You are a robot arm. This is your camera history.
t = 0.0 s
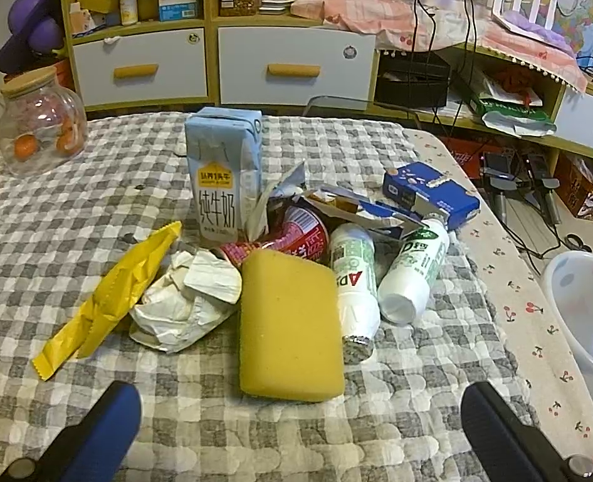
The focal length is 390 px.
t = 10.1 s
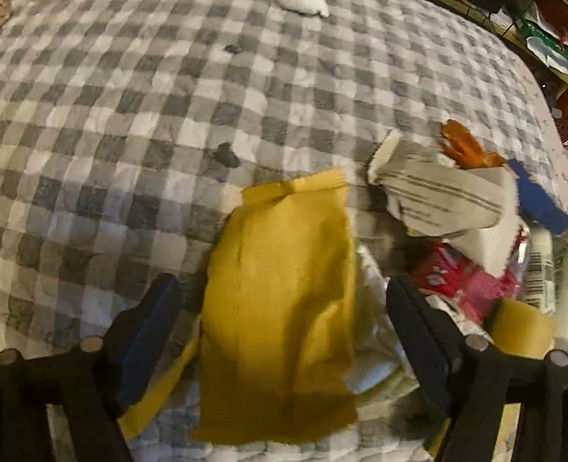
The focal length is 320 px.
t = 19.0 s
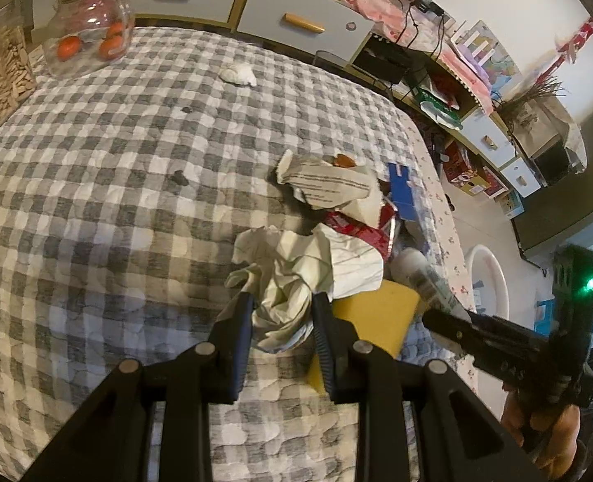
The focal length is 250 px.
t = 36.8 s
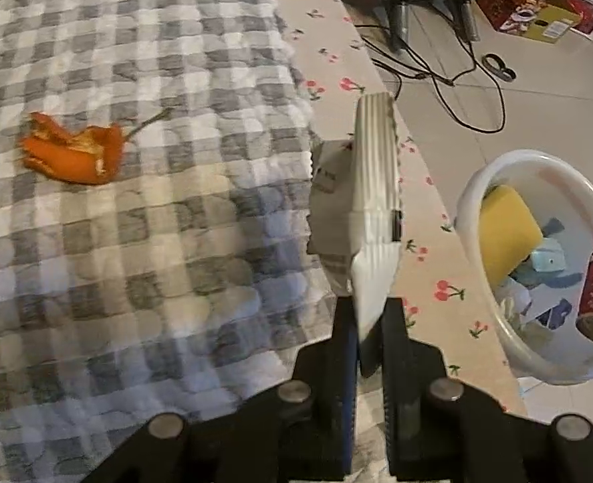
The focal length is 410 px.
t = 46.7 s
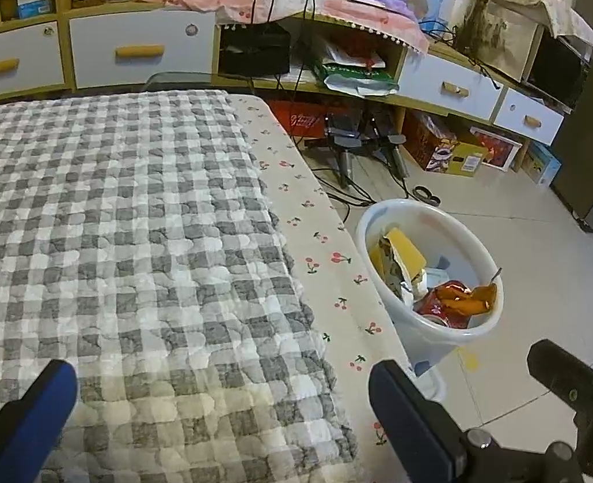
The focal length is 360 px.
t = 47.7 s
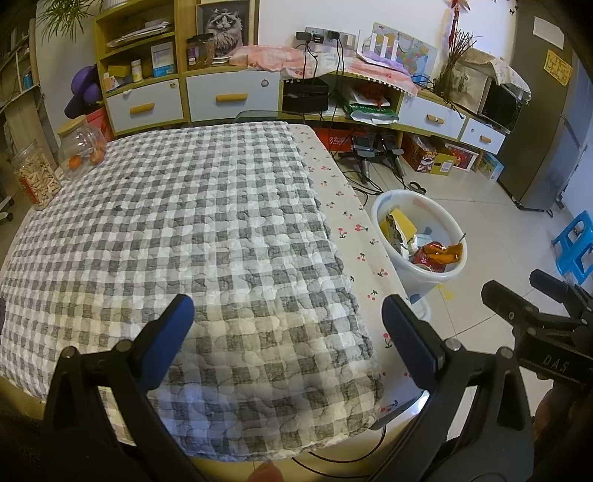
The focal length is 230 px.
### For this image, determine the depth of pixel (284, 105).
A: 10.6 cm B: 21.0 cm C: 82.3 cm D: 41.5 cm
C

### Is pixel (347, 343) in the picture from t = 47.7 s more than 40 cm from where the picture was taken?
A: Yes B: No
B

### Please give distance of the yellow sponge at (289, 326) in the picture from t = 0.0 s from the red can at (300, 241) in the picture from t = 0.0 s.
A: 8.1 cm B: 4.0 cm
A

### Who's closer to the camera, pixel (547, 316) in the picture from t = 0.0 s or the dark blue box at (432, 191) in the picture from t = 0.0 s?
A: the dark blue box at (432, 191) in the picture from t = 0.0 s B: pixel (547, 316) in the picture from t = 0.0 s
B

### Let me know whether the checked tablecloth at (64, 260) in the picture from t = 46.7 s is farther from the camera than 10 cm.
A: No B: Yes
B

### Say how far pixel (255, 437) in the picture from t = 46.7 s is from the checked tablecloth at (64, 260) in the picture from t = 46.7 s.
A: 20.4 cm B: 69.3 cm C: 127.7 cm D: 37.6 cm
A

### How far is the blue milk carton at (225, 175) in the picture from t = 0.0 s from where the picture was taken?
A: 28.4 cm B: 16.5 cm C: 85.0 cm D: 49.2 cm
A

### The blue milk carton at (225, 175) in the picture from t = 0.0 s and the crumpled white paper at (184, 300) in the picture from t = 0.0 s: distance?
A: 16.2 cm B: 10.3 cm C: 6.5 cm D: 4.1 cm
B

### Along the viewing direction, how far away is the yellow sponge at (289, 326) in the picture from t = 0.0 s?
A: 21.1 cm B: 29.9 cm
A

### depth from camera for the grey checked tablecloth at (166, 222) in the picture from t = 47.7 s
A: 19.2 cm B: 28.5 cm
B

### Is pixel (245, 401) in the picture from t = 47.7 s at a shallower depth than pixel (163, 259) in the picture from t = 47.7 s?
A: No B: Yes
B

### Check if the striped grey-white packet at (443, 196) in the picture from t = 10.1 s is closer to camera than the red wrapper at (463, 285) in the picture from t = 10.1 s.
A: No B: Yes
A

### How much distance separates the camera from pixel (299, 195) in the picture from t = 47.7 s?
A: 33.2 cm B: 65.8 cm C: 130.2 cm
A

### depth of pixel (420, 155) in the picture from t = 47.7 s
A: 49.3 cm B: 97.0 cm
B

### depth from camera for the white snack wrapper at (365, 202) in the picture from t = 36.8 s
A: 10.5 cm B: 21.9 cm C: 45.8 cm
A

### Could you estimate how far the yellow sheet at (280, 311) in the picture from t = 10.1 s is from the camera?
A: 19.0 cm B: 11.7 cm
B

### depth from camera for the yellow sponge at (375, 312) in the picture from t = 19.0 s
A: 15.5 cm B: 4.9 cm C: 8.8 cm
A

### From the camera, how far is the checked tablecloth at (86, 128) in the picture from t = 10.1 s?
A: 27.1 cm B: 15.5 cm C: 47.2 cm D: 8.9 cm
B

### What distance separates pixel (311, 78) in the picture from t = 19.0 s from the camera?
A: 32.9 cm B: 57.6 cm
A

